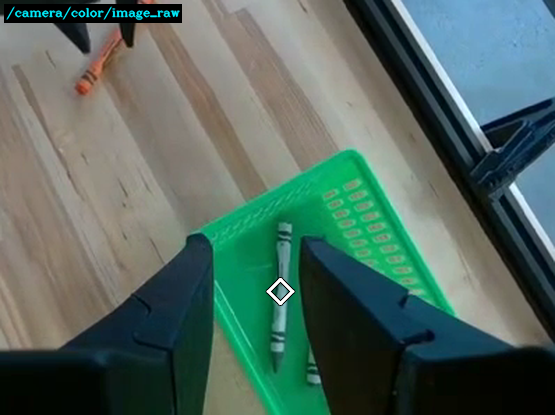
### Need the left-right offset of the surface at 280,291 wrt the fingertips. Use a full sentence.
Measured sideways from the fingers, the position of the surface at 280,291 is 2.7 centimeters right.

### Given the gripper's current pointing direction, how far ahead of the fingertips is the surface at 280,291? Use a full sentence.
The surface at 280,291 lies ahead of the gripper tips, along the gripper axis, by 14.5 centimeters.

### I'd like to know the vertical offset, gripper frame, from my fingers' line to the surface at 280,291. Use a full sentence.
For the arm to point straight at the surface at 280,291, its up/down shift in the gripper's own frame is 11.0 centimeters down.

